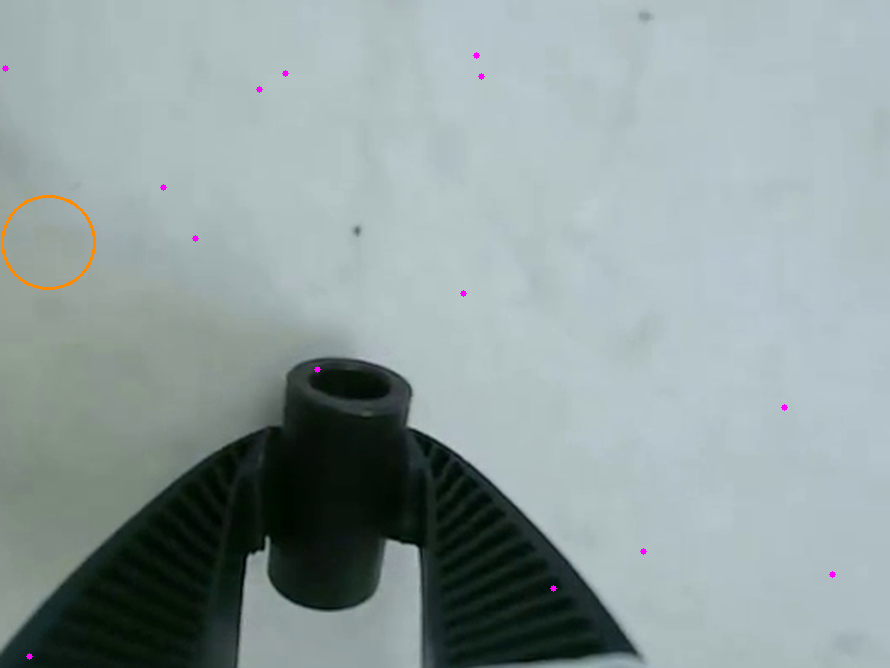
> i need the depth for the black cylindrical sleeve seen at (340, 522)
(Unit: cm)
about 11.5 centimetres
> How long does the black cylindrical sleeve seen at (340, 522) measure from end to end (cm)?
about 4.0 centimetres
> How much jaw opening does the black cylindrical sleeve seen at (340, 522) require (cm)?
about 1.9 centimetres
